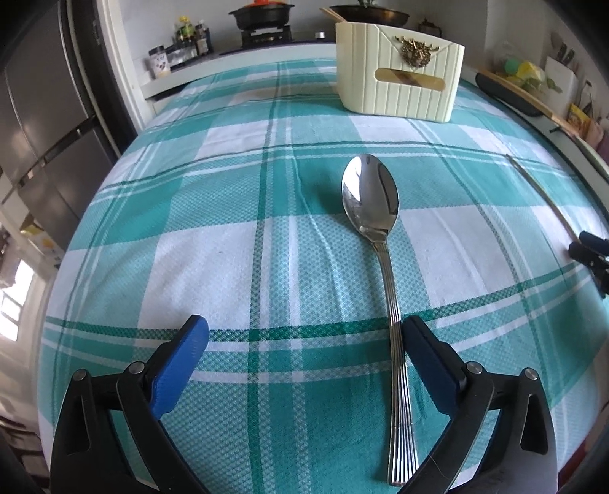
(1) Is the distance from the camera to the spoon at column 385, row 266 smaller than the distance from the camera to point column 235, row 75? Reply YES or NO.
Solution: YES.
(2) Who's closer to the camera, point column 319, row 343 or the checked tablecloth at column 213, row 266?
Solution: point column 319, row 343
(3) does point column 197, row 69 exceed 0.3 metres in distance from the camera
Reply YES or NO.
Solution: YES.
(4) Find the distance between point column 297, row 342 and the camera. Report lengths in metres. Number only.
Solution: 0.109
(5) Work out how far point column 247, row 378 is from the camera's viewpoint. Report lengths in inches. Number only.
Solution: 3.9
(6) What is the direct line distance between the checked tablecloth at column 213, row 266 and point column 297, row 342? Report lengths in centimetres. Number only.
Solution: 6.9
